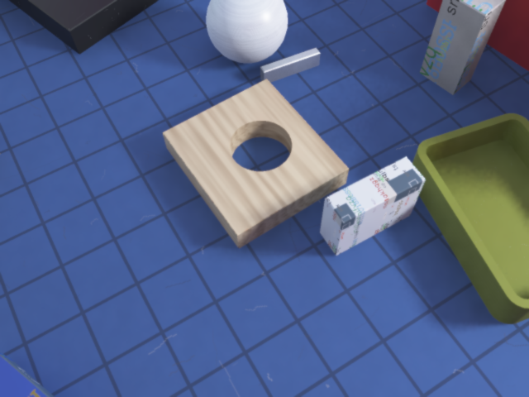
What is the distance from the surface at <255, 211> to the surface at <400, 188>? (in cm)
9.7 cm.
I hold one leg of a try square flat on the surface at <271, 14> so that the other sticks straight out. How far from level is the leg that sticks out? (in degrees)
38°.
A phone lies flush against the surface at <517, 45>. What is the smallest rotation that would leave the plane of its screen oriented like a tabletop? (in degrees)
90°.
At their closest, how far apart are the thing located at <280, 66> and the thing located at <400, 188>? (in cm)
13.7 cm.
